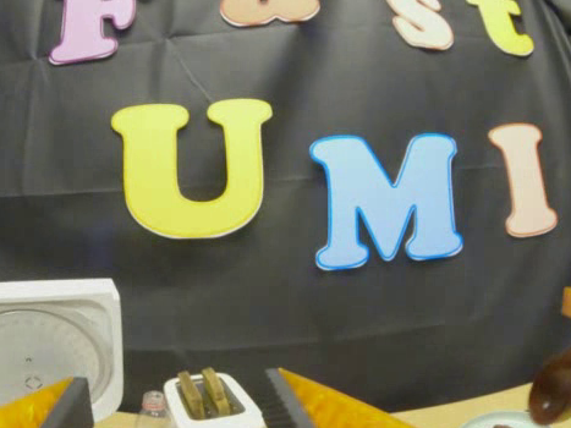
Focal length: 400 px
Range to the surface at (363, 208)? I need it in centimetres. 91.4
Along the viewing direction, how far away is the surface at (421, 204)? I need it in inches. 36.6
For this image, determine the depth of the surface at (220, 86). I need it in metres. 0.888
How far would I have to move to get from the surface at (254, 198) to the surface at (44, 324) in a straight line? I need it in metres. 0.561
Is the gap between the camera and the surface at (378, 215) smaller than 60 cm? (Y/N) N
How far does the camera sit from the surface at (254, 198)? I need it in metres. 0.878
